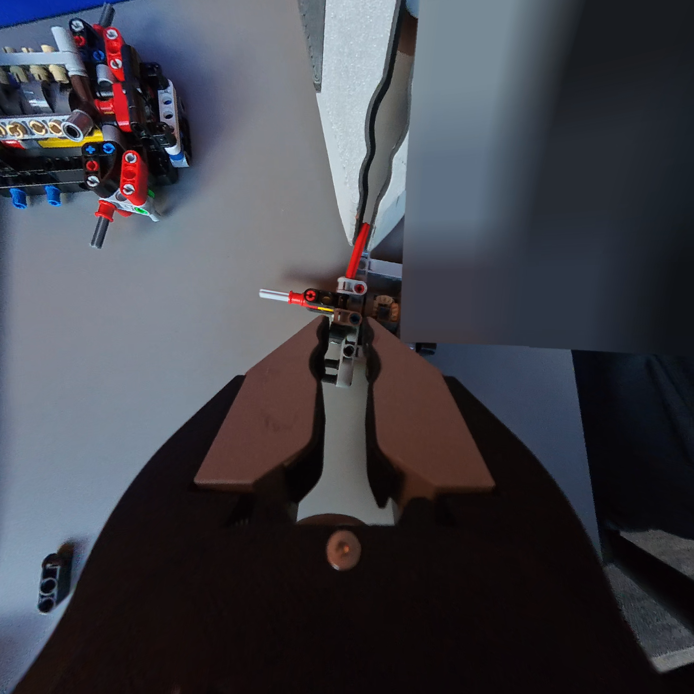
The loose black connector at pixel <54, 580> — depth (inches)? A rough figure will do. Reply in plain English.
The camera is separated from the loose black connector at pixel <54, 580> by 5 in.
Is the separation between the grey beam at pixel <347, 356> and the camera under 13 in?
yes
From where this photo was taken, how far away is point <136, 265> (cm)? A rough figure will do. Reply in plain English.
Point <136, 265> is at a depth of 16 cm.
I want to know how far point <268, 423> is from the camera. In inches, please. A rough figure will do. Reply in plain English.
The estimated depth of point <268, 423> from the camera is 3 in.
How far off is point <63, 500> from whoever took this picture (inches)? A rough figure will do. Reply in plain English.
From the lens, point <63, 500> is about 6 in away.
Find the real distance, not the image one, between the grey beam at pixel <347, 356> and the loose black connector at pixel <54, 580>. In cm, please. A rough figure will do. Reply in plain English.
distance from the grey beam at pixel <347, 356> to the loose black connector at pixel <54, 580> is roughly 17 cm
